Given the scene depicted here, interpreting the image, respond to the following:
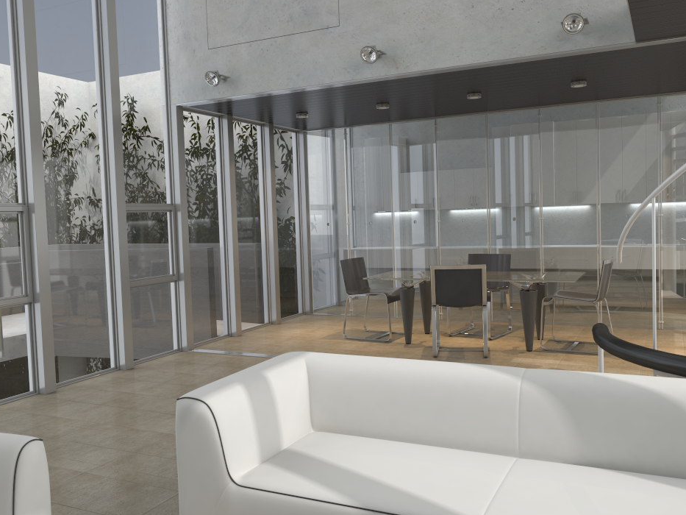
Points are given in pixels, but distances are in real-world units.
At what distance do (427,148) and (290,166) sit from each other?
79.6 inches

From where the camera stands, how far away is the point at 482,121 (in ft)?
27.4

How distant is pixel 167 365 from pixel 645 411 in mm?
4974

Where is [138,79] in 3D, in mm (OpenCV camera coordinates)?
(-2101, -1833, 6705)

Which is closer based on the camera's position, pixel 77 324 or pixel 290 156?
pixel 77 324

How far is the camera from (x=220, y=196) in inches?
312

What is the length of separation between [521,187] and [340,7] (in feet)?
11.1

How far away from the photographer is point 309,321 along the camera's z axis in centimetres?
904

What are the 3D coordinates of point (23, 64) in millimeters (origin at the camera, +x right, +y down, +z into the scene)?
(-2655, -1603, 5422)

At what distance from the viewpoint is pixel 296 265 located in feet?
31.3

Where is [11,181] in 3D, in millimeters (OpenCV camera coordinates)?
(-2744, -630, 5414)

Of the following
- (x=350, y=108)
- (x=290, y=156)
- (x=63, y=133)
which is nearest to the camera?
(x=63, y=133)

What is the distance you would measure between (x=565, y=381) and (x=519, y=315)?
18.6 feet

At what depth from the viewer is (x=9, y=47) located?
5.39m

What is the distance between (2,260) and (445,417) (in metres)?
4.10

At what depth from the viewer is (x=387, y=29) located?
5901 mm

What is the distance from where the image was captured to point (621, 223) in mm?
7680

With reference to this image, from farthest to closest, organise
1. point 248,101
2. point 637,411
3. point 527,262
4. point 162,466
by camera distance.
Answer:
point 527,262, point 248,101, point 162,466, point 637,411

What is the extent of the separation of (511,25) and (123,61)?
377 cm

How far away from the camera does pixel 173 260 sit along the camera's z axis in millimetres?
7157

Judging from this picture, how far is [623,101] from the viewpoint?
758 cm

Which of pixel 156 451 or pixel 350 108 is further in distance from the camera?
pixel 350 108
